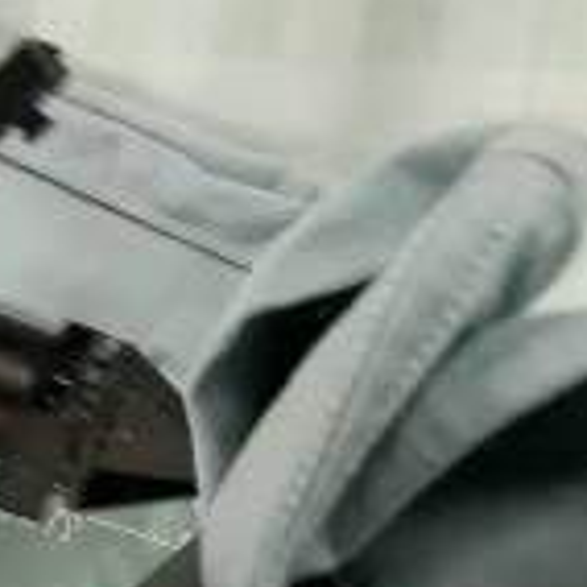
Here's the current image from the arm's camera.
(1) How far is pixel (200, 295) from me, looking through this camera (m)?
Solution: approximately 0.488m
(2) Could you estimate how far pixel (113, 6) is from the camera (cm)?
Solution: approximately 50.4cm
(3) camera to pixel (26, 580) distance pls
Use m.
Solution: approximately 0.537m
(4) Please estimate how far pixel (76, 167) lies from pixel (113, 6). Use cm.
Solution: approximately 8.6cm
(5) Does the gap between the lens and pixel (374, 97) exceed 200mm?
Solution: yep
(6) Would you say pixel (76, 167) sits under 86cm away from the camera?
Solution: yep
